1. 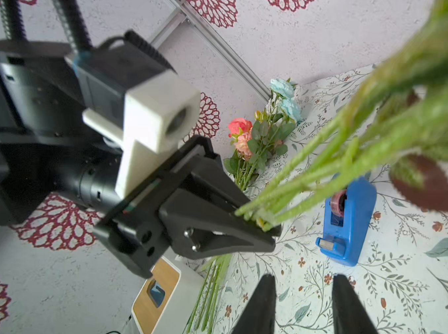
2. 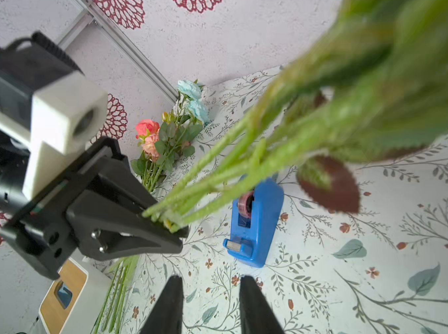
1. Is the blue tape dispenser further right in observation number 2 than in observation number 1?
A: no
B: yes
A
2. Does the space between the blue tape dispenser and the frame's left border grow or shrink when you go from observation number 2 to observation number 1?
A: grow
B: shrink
A
